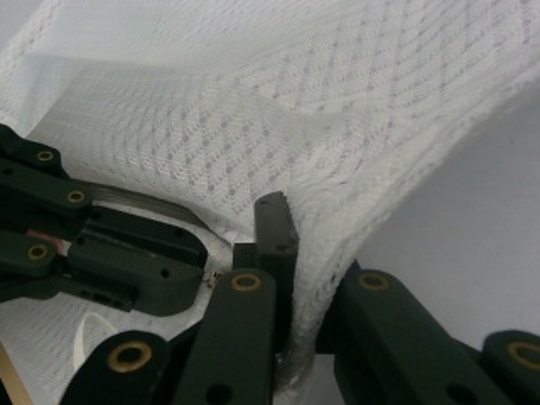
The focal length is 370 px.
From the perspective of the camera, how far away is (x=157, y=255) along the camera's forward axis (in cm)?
11.4

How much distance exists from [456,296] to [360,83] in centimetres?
7.4

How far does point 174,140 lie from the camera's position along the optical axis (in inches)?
6.42

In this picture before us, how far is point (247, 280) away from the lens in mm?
72

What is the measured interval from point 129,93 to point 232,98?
6.5cm

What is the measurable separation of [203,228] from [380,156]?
0.083 meters

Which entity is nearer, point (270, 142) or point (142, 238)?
point (142, 238)

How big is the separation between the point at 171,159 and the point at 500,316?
0.132 metres

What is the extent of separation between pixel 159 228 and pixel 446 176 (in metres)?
0.090

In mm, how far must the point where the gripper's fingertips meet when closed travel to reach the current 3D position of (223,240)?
39

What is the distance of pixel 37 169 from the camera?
0.408ft

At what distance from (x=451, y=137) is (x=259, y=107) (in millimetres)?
78

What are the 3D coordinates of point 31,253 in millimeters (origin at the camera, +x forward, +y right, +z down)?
(101, -68, 15)

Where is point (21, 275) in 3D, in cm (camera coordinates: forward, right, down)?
(10.3, -7.2, 2.1)

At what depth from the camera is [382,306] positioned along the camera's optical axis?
0.213 feet

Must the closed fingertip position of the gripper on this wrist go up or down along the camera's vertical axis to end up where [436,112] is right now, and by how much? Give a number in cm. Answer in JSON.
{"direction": "up", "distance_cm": 3.0}

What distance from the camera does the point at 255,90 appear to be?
0.153 m

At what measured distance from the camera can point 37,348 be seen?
174mm

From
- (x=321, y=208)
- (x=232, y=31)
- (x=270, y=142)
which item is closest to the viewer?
(x=321, y=208)

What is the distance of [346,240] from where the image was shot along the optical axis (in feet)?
0.264

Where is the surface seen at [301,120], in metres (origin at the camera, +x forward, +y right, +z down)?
(0.133, 0.011, -0.029)

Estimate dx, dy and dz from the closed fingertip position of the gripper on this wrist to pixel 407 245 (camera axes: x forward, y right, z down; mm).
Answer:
(9, 40, 8)

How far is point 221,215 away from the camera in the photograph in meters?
0.140

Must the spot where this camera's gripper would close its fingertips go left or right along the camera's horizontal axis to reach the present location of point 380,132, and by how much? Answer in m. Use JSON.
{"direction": "right", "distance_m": 0.027}

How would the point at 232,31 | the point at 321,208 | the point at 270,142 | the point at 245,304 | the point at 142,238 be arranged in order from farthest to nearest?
the point at 232,31 → the point at 270,142 → the point at 142,238 → the point at 321,208 → the point at 245,304

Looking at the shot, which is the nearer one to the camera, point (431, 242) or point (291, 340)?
point (291, 340)
